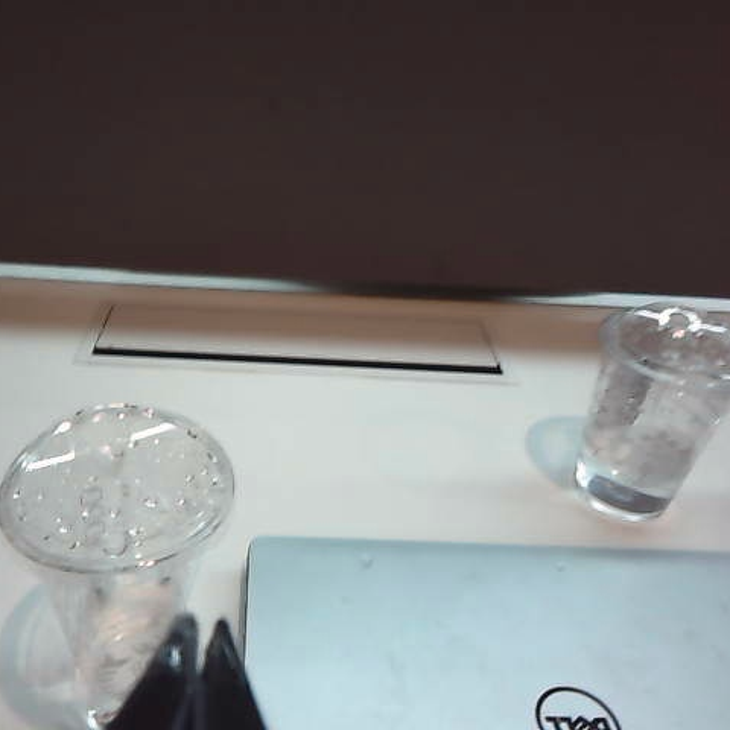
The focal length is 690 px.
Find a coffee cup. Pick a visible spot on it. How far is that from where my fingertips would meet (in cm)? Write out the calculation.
Where the fingertips would meet: pixel (202, 643), depth ≈ 9.5 cm
Coffee cup: pixel (116, 525), depth ≈ 26.1 cm
Ahead = object depth - fingertip depth = 26.1 - 9.5 = 16.6 cm
Right of the fingertips ≈ -4.9 cm
Down from the fingertips ≈ 2.2 cm
Total distance = √(ahead² + right² + down²) = √(16.6² + (-4.9)² + 2.2²) = 17.4 cm
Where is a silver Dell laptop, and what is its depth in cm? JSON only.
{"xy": [485, 641], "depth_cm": 37.3}
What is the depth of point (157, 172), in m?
0.672
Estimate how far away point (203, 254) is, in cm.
72.5
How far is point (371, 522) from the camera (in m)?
0.470
